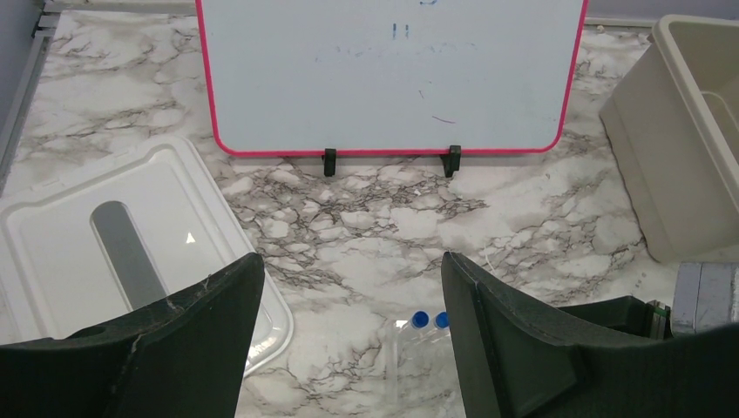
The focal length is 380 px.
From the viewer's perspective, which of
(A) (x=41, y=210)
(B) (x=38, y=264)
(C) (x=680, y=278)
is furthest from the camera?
(A) (x=41, y=210)

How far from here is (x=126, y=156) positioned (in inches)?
16.53

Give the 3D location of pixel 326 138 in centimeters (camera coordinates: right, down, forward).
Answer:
(-5.4, -8.7, 43.9)

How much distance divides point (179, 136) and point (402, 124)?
0.860ft

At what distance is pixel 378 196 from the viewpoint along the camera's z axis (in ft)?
1.50

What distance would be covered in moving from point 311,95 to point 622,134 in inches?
16.57

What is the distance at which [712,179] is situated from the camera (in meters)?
0.38

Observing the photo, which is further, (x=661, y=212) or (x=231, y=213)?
(x=661, y=212)

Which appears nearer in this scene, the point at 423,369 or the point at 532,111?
the point at 423,369

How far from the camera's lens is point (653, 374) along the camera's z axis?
0.04m

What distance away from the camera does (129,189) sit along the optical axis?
40.6cm

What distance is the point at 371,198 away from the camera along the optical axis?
45.6cm

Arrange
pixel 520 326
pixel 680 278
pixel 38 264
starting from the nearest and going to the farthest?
1. pixel 520 326
2. pixel 680 278
3. pixel 38 264

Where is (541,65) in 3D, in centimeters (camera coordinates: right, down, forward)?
(19.6, -17.2, 43.6)

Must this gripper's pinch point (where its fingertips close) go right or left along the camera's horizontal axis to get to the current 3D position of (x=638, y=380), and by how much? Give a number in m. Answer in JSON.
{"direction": "right", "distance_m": 0.041}

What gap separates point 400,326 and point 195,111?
363 millimetres

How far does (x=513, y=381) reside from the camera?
0.258 ft

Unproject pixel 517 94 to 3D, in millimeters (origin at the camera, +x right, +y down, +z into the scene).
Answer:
(171, -141, 446)

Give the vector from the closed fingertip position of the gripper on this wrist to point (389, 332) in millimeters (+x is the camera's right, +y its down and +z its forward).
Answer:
(24, 105, 245)

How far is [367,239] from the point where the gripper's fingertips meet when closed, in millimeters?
285

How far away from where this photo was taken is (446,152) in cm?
46.3

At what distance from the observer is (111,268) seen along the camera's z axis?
0.37m

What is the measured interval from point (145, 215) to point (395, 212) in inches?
10.74

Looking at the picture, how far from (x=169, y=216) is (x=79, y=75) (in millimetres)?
251

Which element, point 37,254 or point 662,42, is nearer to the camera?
point 37,254

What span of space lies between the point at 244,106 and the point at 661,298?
0.54 metres

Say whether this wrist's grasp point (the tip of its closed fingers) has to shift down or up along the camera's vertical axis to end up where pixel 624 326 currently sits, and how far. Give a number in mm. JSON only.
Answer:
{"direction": "down", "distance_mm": 48}
